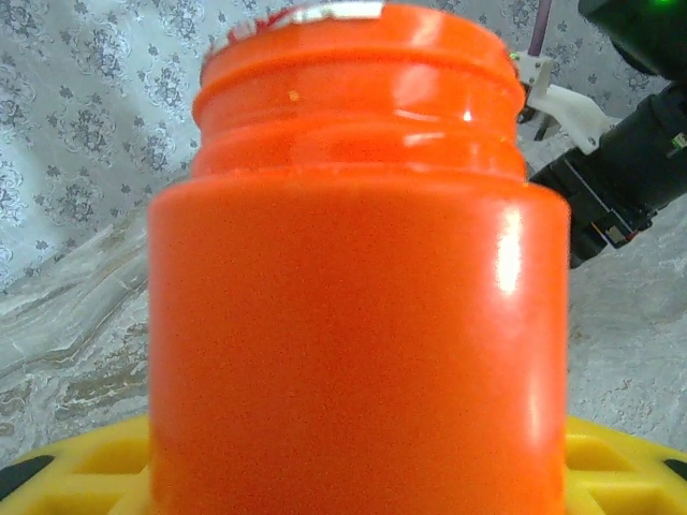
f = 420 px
* **excess range of point (85, 221) relative to point (517, 282):** 465 millimeters
* **point (306, 423) depth:** 45 millimeters
* **depth reading for point (18, 263):** 469 millimeters
